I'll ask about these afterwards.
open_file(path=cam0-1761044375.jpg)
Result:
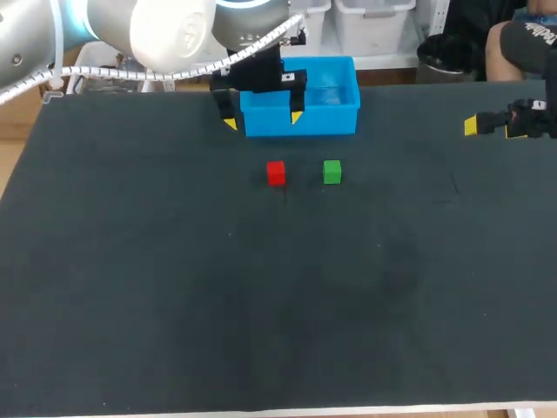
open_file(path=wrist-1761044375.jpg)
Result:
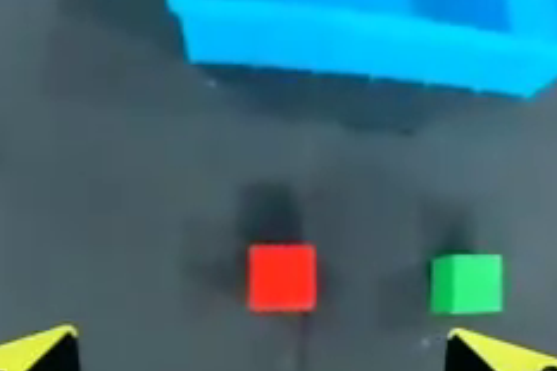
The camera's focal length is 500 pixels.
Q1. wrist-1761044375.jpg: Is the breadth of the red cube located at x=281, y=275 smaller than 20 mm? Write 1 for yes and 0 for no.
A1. 0

